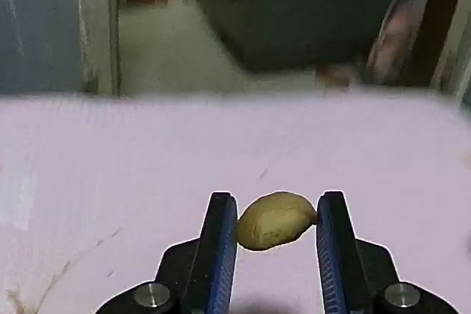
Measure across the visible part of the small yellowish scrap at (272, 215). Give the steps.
Physical span ≈ 1.4 cm
Edge pixels: (266, 194), (282, 245)
Span in pixels = sqrt((282 - 266)^2 + (245 - 194)^2) = 53 px
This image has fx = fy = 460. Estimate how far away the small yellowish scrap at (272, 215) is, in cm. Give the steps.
Depth = focal length * physical span / span in pixels = 460 * 1.4 / 53 = 12.2 cm
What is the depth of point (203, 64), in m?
1.28
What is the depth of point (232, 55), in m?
1.31
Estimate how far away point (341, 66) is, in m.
1.34
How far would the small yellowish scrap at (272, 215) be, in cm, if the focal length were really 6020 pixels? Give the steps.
Depth = focal length * physical span / span in pixels = 6020 * 1.4 / 53 = 159.0 cm
